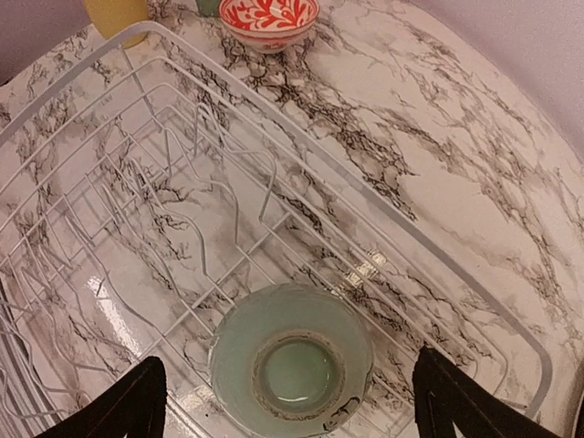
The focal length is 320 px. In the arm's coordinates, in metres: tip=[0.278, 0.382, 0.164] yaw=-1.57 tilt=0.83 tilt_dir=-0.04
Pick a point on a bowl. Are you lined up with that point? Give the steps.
Bowl: at (272, 22)
Going straight down, the gripper lands at: (281, 360)
Gap right in the picture ≈ -0.008 m
Gap up in the picture ≈ 0.374 m
Picture right, in the arm's axes = (cos(yaw), sin(yaw)) = (cos(-1.57), sin(-1.57)) = (0.001, -1.000)
Picture up, in the arm's axes = (-sin(yaw), cos(yaw)) = (1.000, 0.001)
Move = gap right · picture right + gap up · picture up = -0.008 · (0.001, -1.000) + 0.374 · (1.000, 0.001) = (0.374, 0.008) m
Goal = tip + move = (0.278, 0.382) + (0.374, 0.008) = (0.652, 0.390) m
Distance to move = √(0.374² + 0.008²) = 0.374 m
Lined up (within 0.02 m)? 0.374 ≥ 0.02, so no
